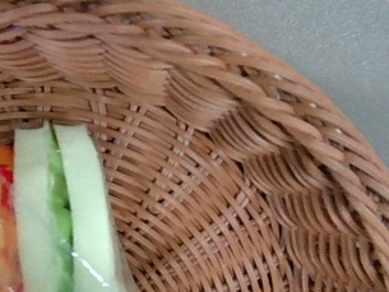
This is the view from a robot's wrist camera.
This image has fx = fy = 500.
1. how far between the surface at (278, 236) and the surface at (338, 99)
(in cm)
6.0
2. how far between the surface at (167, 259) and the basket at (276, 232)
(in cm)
4.6
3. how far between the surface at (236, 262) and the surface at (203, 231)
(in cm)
2.0
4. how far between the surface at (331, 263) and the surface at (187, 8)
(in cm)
10.8
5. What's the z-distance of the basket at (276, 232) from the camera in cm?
20.8
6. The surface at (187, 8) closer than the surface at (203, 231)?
Yes
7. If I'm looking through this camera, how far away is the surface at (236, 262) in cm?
20.7
